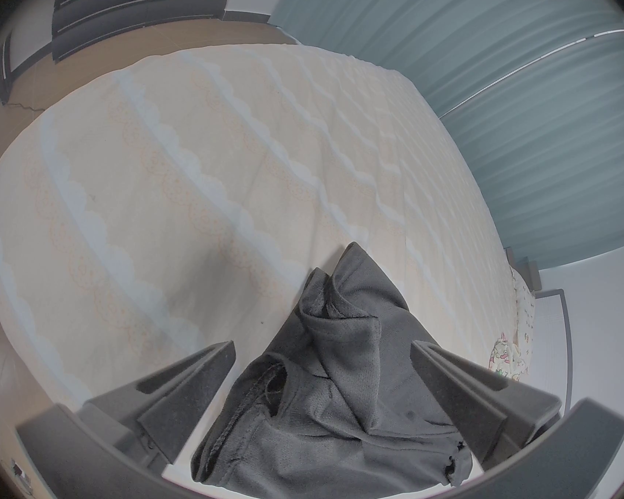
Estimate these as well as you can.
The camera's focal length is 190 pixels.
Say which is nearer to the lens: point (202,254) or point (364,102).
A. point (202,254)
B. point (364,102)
A. point (202,254)
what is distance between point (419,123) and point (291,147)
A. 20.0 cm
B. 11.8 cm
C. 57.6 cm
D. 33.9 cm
C. 57.6 cm
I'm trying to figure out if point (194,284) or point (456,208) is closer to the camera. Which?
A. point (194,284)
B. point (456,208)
A. point (194,284)
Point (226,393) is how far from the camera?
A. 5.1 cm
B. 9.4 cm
B. 9.4 cm
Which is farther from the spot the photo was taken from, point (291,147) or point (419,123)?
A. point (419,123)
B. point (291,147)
A. point (419,123)
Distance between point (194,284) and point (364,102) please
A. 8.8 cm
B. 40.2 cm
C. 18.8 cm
B. 40.2 cm
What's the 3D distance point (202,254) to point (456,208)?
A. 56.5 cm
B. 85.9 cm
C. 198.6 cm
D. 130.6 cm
A. 56.5 cm
